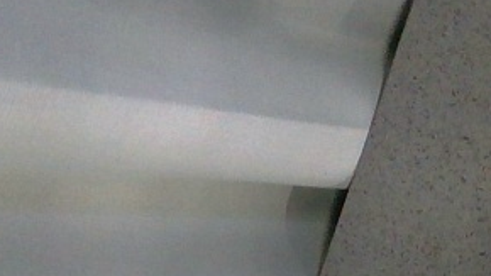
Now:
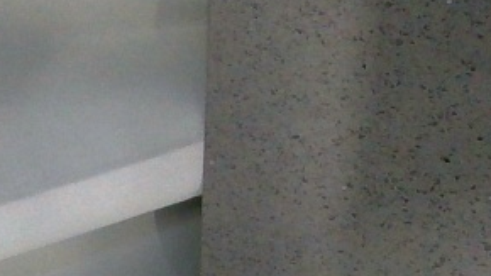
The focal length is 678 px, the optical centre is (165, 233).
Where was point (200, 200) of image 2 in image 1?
[348, 187]
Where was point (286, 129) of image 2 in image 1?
[458, 130]
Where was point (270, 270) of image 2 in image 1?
[401, 262]
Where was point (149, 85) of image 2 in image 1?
[335, 65]
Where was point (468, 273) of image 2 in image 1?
out of view
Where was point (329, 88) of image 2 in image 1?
out of view
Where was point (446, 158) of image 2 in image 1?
out of view
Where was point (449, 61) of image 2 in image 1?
out of view
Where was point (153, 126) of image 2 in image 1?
[331, 99]
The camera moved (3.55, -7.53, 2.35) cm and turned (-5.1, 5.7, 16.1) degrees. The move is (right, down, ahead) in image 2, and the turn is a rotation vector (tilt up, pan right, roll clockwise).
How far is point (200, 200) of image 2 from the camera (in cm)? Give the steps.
Match in image 1: (348, 187)
Lens distortion: small
Without the rotation = (348, 187) rotated by (5.1, -5.7, -16.1) degrees = (252, 89)
Parallax in y = 89 - 200 = -111 px
Pixels from centre = 89 - 233 = -144 px
Depth = (focal length * move down - pixels from centre * move ahead) / parallax = (678 * (-7.53) - (-144) * 2.35) / (-111) = (-5105.34 - (-338.4)) / (-111) = -4766.94 / (-111) = 42.9 cm
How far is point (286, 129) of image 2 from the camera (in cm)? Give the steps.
Match in image 1: (458, 130)
Lens distortion: small
Without the rotation = (458, 130) rotated by (5.1, -5.7, -16.1) degrees = (340, 5)
Parallax in y = 5 - 129 = -124 px
Pixels from centre = 5 - 233 = -228 px
Depth = (focal length * move down - pixels from centre * move ahead) / parallax = (678 * (-7.53) - (-228) * 2.35) / (-124) = (-5105.34 - (-535.8)) / (-124) = -4569.54 / (-124) = 36.9 cm
